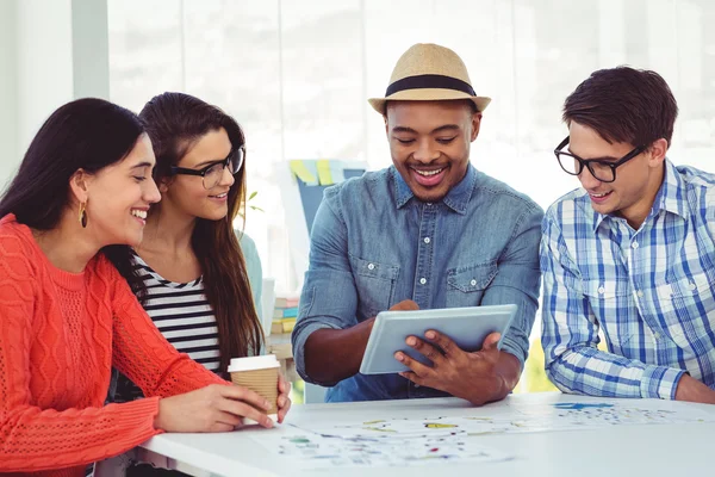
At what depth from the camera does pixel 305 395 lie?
3914 millimetres

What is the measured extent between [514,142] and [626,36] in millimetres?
835

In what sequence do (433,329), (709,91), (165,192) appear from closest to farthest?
(433,329)
(165,192)
(709,91)

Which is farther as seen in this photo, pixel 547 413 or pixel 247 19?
pixel 247 19

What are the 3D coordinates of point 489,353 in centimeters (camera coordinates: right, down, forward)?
(31, 27, 212)

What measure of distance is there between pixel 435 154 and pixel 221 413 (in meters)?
1.14

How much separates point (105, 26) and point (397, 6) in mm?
1855

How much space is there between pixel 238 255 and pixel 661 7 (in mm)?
3240

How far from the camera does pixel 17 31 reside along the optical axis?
4.36 meters

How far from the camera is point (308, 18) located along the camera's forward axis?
5.27 meters

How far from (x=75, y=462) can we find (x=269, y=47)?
3.79 m

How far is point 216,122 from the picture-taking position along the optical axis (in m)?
2.49

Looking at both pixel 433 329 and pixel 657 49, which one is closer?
pixel 433 329

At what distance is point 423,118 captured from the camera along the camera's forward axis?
264cm

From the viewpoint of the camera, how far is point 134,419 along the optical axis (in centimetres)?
177

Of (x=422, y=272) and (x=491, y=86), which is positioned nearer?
(x=422, y=272)

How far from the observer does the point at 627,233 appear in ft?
8.03

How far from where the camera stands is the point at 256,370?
1849 mm

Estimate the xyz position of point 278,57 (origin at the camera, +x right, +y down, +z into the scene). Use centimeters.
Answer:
(-45, -103, 523)

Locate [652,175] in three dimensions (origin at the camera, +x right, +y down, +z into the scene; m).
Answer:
(0.79, -0.17, 2.45)

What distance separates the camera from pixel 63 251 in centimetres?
199

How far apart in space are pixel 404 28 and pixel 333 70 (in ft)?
1.58

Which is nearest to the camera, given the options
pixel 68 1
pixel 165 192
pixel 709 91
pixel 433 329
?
pixel 433 329
